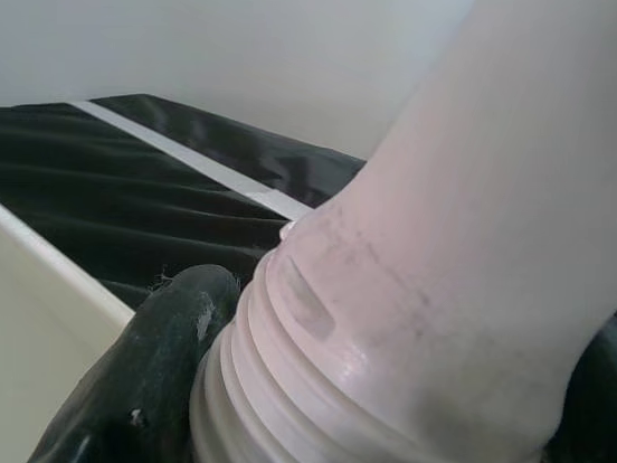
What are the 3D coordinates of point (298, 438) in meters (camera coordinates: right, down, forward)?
(-0.001, 0.026, 0.055)

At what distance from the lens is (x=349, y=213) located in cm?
6.0

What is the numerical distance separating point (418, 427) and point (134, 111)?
49.0 cm

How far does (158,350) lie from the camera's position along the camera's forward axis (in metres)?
0.062

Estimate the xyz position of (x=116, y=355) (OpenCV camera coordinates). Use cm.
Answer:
(-2.6, 1.7, 6.2)

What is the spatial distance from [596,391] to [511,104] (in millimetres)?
39

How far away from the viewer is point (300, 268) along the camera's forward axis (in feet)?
0.201

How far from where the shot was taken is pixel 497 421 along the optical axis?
0.187 ft

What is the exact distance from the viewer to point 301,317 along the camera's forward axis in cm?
5.9

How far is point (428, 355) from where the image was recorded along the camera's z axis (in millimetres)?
55

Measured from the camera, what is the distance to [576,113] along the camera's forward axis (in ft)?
0.184

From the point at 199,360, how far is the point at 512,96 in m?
0.056

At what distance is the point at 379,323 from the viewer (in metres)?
0.056

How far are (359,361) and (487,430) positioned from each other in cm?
1.9

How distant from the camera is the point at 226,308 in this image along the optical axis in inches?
2.94

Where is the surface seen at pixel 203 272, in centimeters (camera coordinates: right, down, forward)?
(-1.9, 0.7, 8.1)

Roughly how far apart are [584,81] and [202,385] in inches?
2.50

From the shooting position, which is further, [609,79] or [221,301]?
[221,301]
